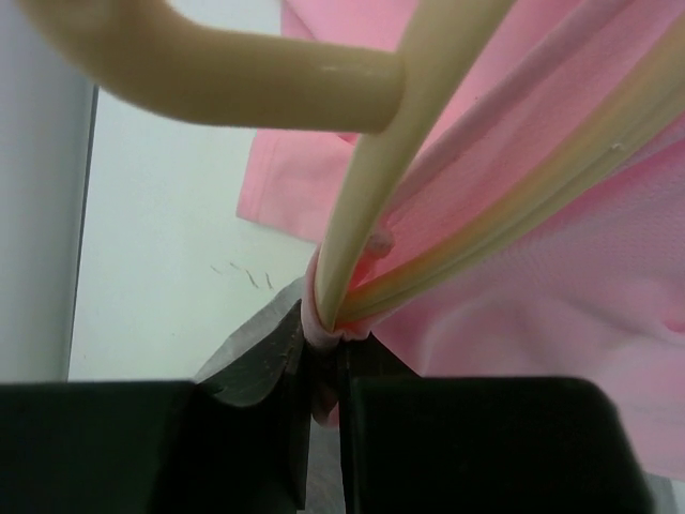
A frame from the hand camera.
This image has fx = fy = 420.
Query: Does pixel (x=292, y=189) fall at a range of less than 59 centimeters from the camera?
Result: Yes
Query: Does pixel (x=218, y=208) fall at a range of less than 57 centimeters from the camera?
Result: Yes
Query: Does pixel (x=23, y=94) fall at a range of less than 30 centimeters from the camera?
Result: No
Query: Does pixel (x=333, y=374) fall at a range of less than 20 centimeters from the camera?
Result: Yes
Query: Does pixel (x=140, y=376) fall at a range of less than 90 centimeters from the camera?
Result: Yes
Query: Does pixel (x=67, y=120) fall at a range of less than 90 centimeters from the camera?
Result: Yes
